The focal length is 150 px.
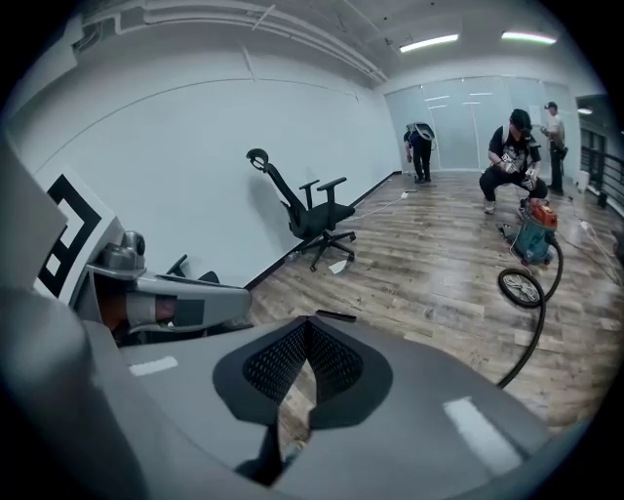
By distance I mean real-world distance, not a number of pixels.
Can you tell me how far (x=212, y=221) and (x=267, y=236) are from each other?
59.2 cm

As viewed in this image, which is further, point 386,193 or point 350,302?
point 386,193

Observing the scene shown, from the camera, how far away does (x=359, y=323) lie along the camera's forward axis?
0.833 meters

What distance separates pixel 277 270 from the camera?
5.519ft

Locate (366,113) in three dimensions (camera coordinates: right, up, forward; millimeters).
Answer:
(1279, 2991, 2640)

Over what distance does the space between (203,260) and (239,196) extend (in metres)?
0.682

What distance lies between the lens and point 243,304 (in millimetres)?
124

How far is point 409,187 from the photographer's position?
8.679 feet

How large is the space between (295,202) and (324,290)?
745 millimetres

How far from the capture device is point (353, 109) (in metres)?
2.346

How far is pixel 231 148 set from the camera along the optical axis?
3.874 feet

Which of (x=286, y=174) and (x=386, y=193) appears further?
(x=386, y=193)

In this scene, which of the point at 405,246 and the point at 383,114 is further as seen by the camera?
the point at 383,114

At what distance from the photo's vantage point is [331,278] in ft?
4.186

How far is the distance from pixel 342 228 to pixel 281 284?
115.8cm

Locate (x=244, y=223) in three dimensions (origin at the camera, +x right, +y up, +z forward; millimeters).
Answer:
(-655, 207, 1392)

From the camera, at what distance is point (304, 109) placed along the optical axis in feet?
5.401
